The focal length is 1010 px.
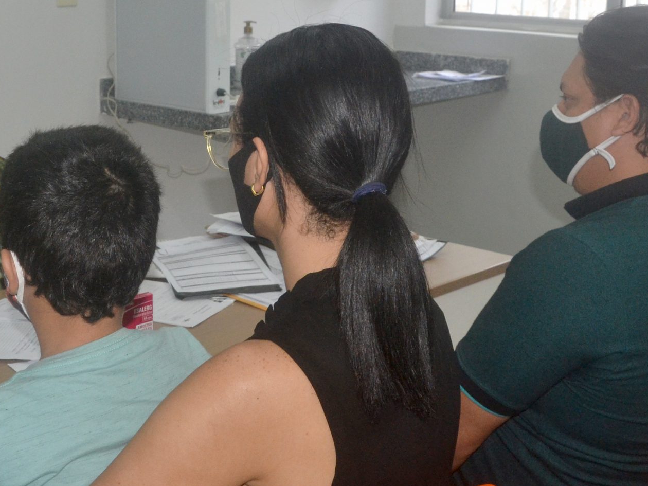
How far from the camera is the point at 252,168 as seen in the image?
1.11 meters

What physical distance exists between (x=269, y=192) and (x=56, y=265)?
0.86ft

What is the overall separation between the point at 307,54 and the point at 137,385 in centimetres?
42

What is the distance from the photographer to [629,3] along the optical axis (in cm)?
397

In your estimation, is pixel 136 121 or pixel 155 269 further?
pixel 136 121

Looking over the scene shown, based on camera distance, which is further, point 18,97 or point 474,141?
point 474,141

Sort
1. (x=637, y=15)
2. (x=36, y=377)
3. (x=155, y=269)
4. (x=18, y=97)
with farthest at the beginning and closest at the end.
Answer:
(x=18, y=97), (x=155, y=269), (x=637, y=15), (x=36, y=377)

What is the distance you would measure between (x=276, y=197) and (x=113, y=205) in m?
0.21

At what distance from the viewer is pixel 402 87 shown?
3.58 ft

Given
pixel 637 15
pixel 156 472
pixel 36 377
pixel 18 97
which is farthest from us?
pixel 18 97

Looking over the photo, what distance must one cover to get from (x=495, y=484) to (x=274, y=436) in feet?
1.94

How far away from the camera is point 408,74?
4.04 meters

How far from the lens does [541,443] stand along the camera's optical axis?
1385 mm

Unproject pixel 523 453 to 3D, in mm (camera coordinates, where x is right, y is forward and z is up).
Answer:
(262, 1401, -278)

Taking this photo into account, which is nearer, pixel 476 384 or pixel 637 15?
pixel 476 384

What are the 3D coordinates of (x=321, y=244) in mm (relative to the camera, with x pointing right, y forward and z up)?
(-4, 1096, -1)

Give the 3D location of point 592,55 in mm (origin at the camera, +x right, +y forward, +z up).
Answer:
(419, 1642, 298)

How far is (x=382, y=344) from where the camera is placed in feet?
3.25

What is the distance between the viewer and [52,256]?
113 cm

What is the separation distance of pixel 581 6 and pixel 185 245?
95.5 inches

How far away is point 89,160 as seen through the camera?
1.16 m

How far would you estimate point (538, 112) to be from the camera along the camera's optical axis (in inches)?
158

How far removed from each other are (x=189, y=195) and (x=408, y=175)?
46.1 inches
